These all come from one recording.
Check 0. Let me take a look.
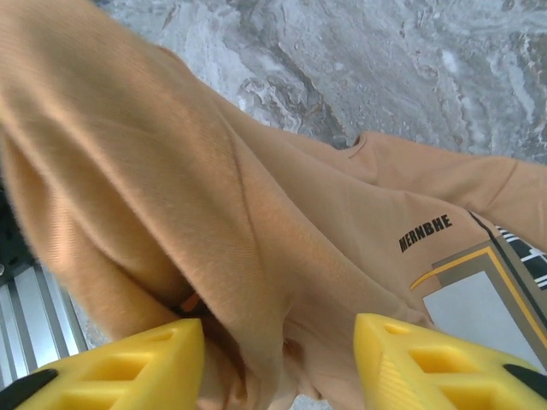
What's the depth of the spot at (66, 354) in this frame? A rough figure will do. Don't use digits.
twenty-nine centimetres
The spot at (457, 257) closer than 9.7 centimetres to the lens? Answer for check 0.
no
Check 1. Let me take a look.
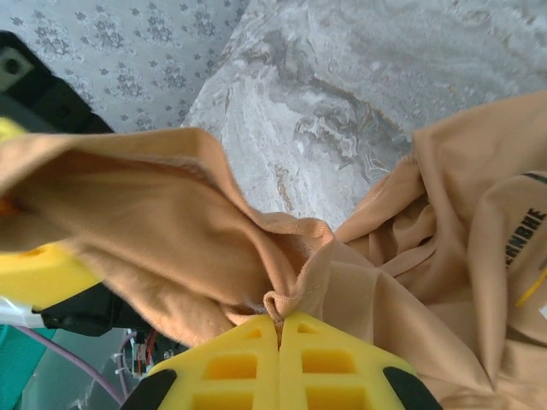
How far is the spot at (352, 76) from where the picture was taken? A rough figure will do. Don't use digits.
thirty-six centimetres
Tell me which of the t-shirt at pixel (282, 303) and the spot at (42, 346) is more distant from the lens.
the spot at (42, 346)
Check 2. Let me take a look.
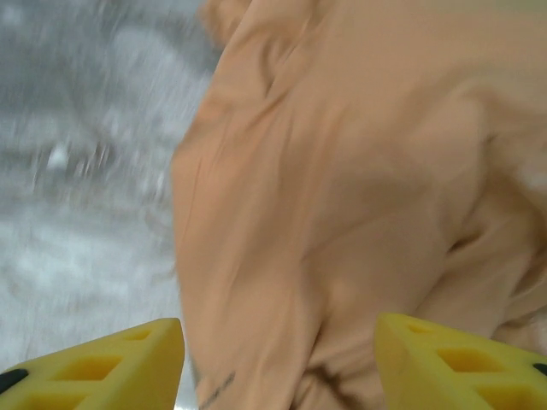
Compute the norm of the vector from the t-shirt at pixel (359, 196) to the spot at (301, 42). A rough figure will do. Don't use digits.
twelve centimetres
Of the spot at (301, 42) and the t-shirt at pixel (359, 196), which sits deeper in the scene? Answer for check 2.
the spot at (301, 42)
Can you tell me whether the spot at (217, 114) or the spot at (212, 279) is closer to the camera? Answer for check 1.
the spot at (212, 279)
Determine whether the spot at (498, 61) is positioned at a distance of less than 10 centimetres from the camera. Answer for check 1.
no
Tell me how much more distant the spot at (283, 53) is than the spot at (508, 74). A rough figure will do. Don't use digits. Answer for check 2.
six centimetres
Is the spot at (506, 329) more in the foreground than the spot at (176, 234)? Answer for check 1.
no
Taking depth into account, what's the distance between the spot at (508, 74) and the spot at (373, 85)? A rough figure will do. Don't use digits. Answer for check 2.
six centimetres
